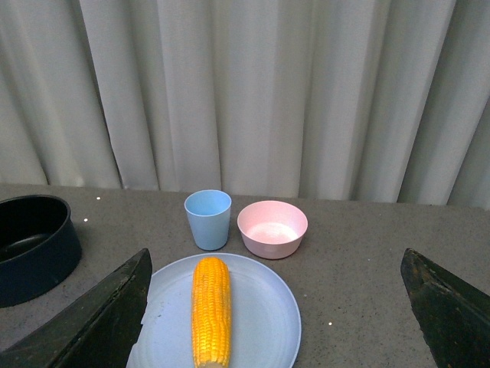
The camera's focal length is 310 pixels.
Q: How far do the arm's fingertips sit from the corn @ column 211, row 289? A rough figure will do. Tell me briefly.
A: Around 31 centimetres to the corn @ column 211, row 289.
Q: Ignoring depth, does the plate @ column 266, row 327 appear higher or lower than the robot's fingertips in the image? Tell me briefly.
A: In the image, the plate @ column 266, row 327 appears lower than the robot's fingertips.
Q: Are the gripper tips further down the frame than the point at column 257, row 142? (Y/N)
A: Y.
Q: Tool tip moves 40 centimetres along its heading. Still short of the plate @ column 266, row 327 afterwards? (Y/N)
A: N
